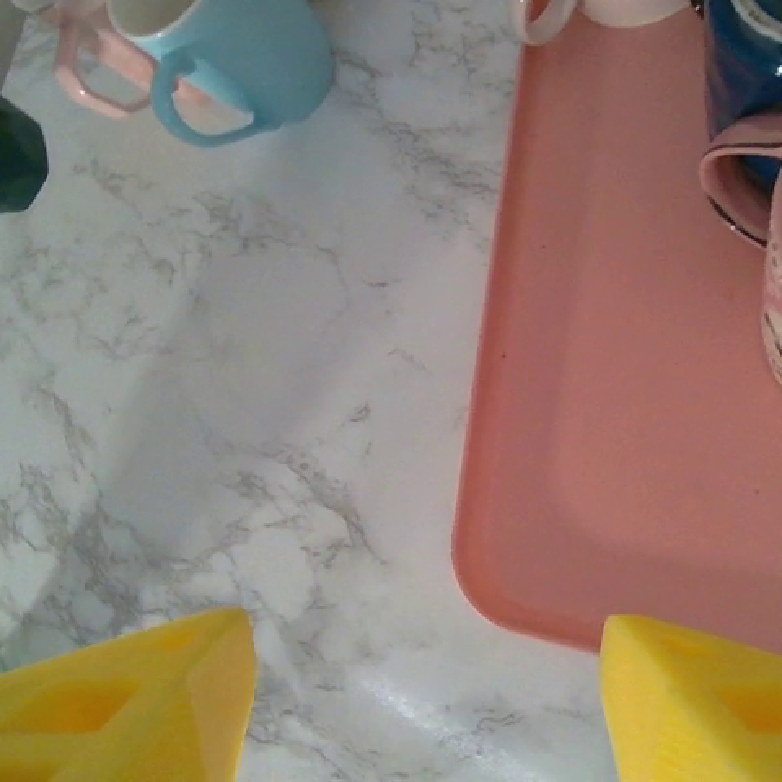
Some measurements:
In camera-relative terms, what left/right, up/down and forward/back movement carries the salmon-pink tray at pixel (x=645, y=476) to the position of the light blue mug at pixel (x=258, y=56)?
18.0 centimeters to the left, 21.1 centimeters up, 6.1 centimeters forward
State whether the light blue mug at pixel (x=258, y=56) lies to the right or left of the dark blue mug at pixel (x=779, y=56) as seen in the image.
left
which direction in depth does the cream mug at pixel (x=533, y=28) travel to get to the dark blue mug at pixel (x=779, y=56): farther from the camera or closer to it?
closer
